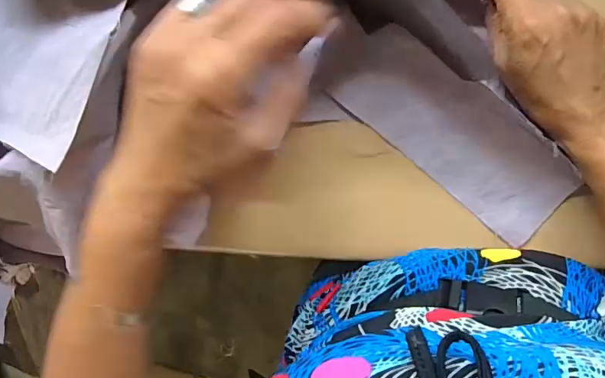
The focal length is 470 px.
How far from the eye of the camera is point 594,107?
8.94 inches

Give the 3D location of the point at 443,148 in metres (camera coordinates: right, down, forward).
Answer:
(0.095, -0.028, 0.307)

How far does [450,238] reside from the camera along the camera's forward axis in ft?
1.037

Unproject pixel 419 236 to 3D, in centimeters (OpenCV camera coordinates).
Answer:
(8.2, 3.3, 32.1)

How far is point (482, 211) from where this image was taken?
1.010ft

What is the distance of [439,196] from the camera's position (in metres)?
0.313

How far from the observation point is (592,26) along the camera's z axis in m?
0.215

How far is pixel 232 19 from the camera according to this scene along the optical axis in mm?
179

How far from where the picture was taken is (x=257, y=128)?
0.200 meters

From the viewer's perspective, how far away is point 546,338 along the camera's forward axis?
0.666 feet

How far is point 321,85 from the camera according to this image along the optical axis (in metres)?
0.315
